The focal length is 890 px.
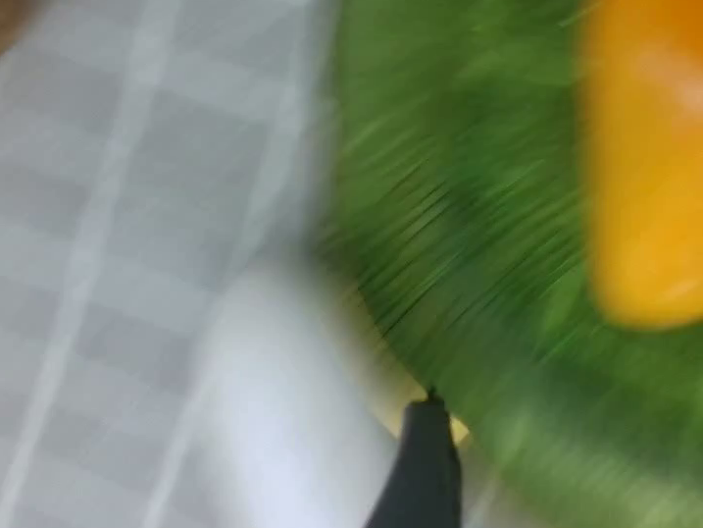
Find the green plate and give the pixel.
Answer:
[483, 178]

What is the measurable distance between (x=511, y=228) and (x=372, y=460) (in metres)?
0.081

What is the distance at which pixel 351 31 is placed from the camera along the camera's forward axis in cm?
26.5

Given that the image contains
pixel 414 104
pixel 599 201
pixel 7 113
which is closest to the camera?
pixel 599 201

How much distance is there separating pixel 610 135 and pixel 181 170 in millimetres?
135

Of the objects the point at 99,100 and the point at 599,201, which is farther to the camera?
the point at 99,100

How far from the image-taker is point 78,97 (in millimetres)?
287

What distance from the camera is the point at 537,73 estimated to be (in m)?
0.261

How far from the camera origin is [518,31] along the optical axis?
0.848 feet

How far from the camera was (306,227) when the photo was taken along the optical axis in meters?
0.279

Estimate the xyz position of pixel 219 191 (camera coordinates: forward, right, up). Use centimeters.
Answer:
(28.3, -4.2, 2.3)

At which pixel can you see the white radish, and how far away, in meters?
(288,433), 0.240 meters

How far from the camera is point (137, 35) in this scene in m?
0.281

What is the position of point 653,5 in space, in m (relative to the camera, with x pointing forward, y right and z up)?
(0.205, 0.069, 0.059)

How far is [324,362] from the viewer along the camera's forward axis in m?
0.246

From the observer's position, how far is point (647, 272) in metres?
0.225

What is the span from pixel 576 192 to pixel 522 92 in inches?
1.32

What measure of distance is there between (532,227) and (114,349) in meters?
0.142
